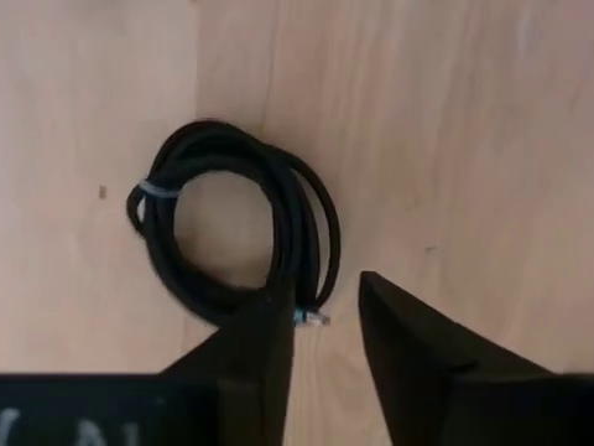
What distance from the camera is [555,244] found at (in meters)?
0.16

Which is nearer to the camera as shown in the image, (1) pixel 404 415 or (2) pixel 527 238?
(1) pixel 404 415

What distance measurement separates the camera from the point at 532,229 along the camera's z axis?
6.33 inches

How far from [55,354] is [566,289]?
226mm

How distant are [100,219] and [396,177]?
120mm

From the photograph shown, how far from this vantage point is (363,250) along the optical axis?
6.46 inches

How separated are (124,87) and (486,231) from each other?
150 mm

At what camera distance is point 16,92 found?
5.82 inches

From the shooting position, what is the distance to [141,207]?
15.6 cm

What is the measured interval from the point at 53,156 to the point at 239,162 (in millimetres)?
76

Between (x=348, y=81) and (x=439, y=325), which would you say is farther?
(x=348, y=81)

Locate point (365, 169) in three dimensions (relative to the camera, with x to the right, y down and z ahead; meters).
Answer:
(0.026, -0.021, 0.155)

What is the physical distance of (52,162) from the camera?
0.15 meters

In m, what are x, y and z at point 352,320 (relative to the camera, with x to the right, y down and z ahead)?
(0.024, 0.042, 0.173)

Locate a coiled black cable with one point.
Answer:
(230, 223)

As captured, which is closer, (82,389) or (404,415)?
(82,389)

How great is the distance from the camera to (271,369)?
0.209 feet

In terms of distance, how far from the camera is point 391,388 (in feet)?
0.27
